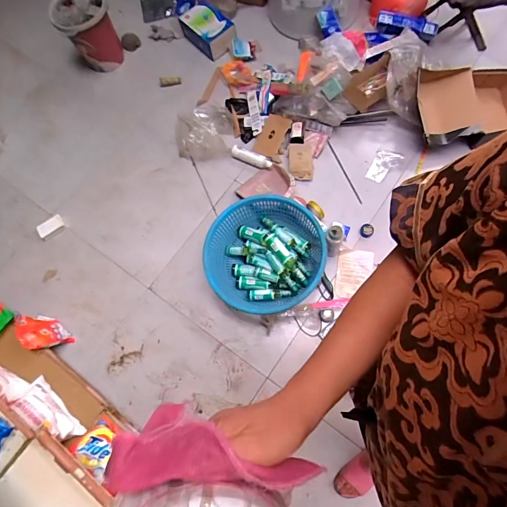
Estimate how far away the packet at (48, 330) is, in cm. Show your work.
Edge pixels: (14, 332), (74, 337)
Real size ≈ 22.8 cm
Size in pixels = √((74 - 14)² + (337 - 332)²) = 60 px
Focal length ≈ 350 px
Distance from the camera = focal length × real size / size in pixels = 350 × 22.8 / 60 = 133.0 cm
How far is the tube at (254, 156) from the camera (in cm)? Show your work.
Edge pixels: (231, 150), (271, 166)
Real size ≈ 19.7 cm
Size in pixels = √((271 - 231)² + (166 - 150)²) = 43 px
Distance from the camera = focal length × real size / size in pixels = 350 × 19.7 / 43 = 160.3 cm
